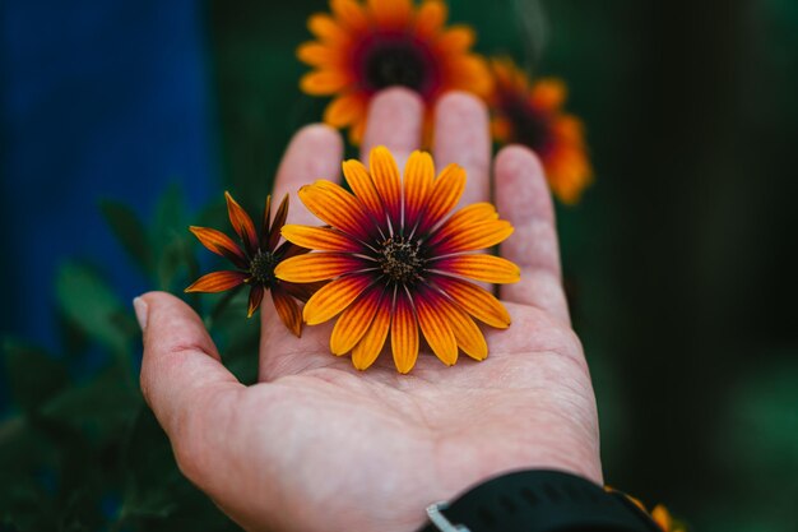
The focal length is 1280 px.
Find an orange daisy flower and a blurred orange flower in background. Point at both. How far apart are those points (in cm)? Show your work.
Orange daisy flower: at (399, 262), depth ≈ 32.0 cm
Blurred orange flower in background: at (541, 126), depth ≈ 42.6 cm
Difference in the image plane ≈ 6.6 cm
Depth difference = 42.6 - 32.0 = 10.6 cm
Distance = sqrt(difference in the image plane^2 + depth difference^2) = sqrt(6.6^2 + 10.6^2) = 12.5 cm
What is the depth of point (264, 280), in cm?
30.3
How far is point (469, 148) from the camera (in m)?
0.383
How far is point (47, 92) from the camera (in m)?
0.435
